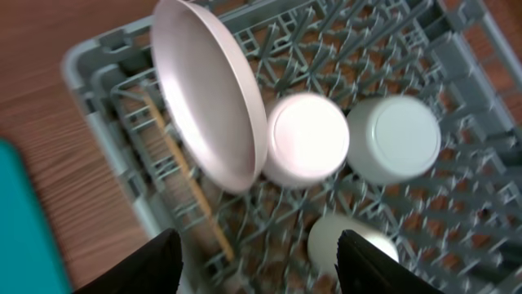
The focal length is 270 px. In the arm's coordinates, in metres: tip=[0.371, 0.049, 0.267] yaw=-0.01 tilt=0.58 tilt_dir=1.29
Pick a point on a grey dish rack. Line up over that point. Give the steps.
Grey dish rack: at (90, 67)
Spot straight below the gripper: (225, 196)
Offset right in the image: about -0.152 m
Offset up in the image: about 0.143 m
Image right, in the arm's axes = (cos(yaw), sin(yaw)) = (cos(-0.01), sin(-0.01)) = (1.000, -0.010)
Image up, in the arm's axes = (-sin(yaw), cos(yaw)) = (0.010, 1.000)
Move = offset right * image right + offset up * image up = -0.152 * (1.000, -0.010) + 0.143 * (0.010, 1.000) = (-0.151, 0.145) m
New position = tip + move = (0.371, 0.049) + (-0.151, 0.145) = (0.220, 0.194) m
Distance to move = sqrt((-0.151)^2 + 0.145^2) = 0.209 m
Lined up before the move (within 0.02 m)? 0.209 >= 0.02, so no
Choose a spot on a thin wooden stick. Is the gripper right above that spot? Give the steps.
Thin wooden stick: at (196, 190)
Spot straight below the gripper: (225, 196)
Offset right in the image: about -0.038 m
Offset up in the image: about 0.008 m
Image right, in the arm's axes = (cos(yaw), sin(yaw)) = (cos(-0.01), sin(-0.01)) = (1.000, -0.010)
Image up, in the arm's axes = (-sin(yaw), cos(yaw)) = (0.010, 1.000)
Move = offset right * image right + offset up * image up = -0.038 * (1.000, -0.010) + 0.008 * (0.010, 1.000) = (-0.038, 0.008) m
New position = tip + move = (0.371, 0.049) + (-0.038, 0.008) = (0.333, 0.057) m
Distance to move = sqrt((-0.038)^2 + 0.008^2) = 0.039 m
Lined up (within 0.02 m)? 0.039 >= 0.02, so no
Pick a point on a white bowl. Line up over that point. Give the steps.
White bowl: at (394, 140)
Spot straight below the gripper: (225, 196)
Offset right in the image: about 0.188 m
Offset up in the image: about 0.068 m
Image right, in the arm's axes = (cos(yaw), sin(yaw)) = (cos(-0.01), sin(-0.01)) = (1.000, -0.010)
Image up, in the arm's axes = (-sin(yaw), cos(yaw)) = (0.010, 1.000)
Move = offset right * image right + offset up * image up = 0.188 * (1.000, -0.010) + 0.068 * (0.010, 1.000) = (0.189, 0.066) m
New position = tip + move = (0.371, 0.049) + (0.189, 0.066) = (0.560, 0.115) m
Distance to move = sqrt(0.189^2 + 0.066^2) = 0.200 m
Lined up before the move (within 0.02 m)? 0.200 >= 0.02, so no
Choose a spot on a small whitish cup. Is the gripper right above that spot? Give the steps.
Small whitish cup: at (331, 235)
Spot straight below the gripper: (225, 196)
Offset right in the image: about 0.115 m
Offset up in the image: about -0.040 m
Image right, in the arm's axes = (cos(yaw), sin(yaw)) = (cos(-0.01), sin(-0.01)) = (1.000, -0.010)
Image up, in the arm's axes = (-sin(yaw), cos(yaw)) = (0.010, 1.000)
Move = offset right * image right + offset up * image up = 0.115 * (1.000, -0.010) + (-0.040) * (0.010, 1.000) = (0.115, -0.041) m
New position = tip + move = (0.371, 0.049) + (0.115, -0.041) = (0.486, 0.008) m
Distance to move = sqrt(0.115^2 + (-0.041)^2) = 0.122 m
Lined up (within 0.02 m)? 0.122 >= 0.02, so no
